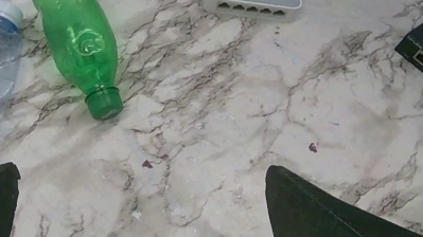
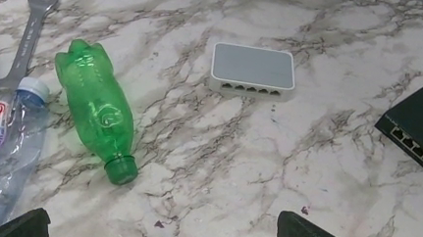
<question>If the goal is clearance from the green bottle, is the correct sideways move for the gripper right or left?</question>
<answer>Right</answer>
